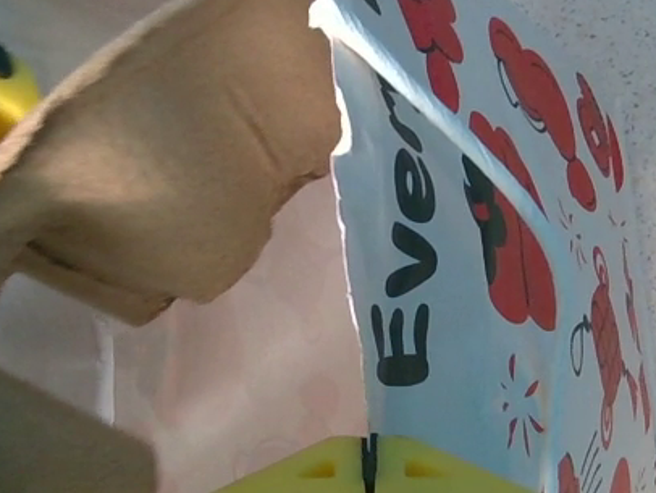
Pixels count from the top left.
[request] What is the depth value of point column 558, row 396? Tell me briefly.
[reply] 140 mm or so.
[request] What is the depth value of point column 479, row 298? Tell me briefly.
[reply] 115 mm or so.
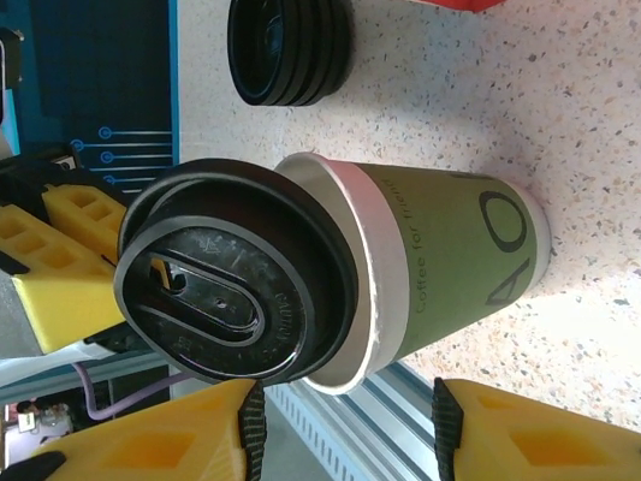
[request] What is the depth value of point column 63, row 1? Tell me briefly.
[reply] 628 mm or so.
[request] What is the depth value of point column 510, row 35? Tell me briefly.
[reply] 210 mm or so.
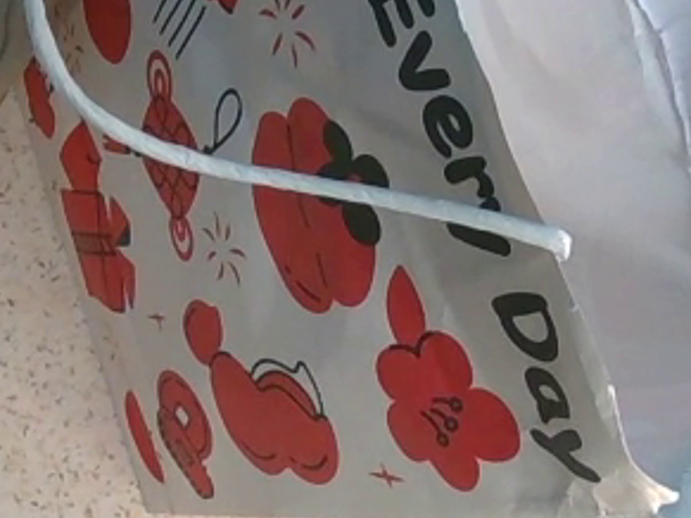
[request] What is the depth value of point column 402, row 376? Tell me briefly.
[reply] 230 mm or so.
[request] What is the depth value of point column 67, row 488? Tell me briefly.
[reply] 369 mm or so.
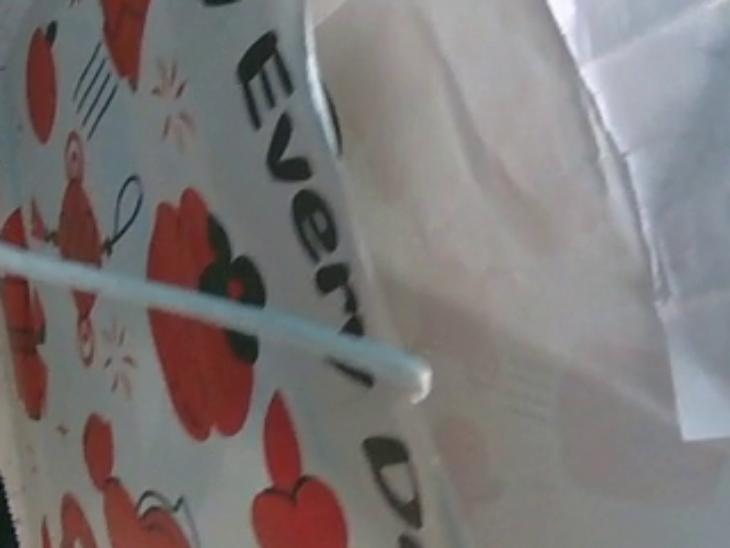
[request] What is the depth value of point column 480, row 327? Tell me briefly.
[reply] 314 mm or so.
[request] What is the depth value of point column 690, row 174? Tell me briefly.
[reply] 236 mm or so.
